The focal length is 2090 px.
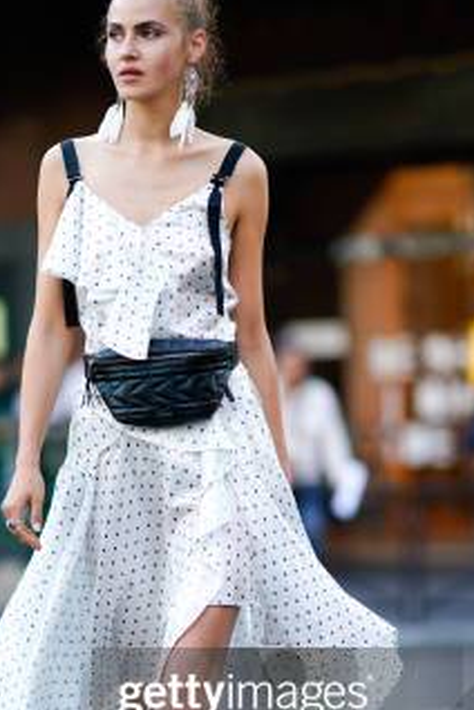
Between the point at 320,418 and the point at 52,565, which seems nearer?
the point at 52,565

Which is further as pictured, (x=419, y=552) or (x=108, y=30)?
(x=419, y=552)

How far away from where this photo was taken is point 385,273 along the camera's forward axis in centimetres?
1798

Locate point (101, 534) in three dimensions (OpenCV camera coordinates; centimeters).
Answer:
(-27, 36, 413)

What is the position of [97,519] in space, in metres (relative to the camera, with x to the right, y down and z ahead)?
(-0.28, 0.33, 4.14)

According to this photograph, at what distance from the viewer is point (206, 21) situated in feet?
13.8

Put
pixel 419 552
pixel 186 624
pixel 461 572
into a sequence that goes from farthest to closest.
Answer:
pixel 461 572, pixel 419 552, pixel 186 624

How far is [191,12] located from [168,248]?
47cm

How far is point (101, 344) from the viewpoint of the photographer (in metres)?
4.08

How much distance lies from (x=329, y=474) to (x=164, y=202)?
9.81 m

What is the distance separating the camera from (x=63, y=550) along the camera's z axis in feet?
13.5

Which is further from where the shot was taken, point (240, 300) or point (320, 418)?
point (320, 418)

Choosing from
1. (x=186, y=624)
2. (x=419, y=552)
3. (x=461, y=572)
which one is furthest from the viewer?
(x=461, y=572)

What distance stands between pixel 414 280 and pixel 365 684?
13880 mm

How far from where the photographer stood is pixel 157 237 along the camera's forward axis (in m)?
4.07

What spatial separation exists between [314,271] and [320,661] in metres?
14.1

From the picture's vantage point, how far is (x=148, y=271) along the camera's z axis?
4.05 metres

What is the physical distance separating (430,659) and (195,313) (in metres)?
7.16

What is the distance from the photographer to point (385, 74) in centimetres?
1697

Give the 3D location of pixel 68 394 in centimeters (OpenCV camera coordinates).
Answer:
(-128, 29, 1575)

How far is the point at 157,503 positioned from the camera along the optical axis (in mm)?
4120

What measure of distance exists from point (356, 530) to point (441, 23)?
176 inches

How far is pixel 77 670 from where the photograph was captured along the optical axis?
410 centimetres
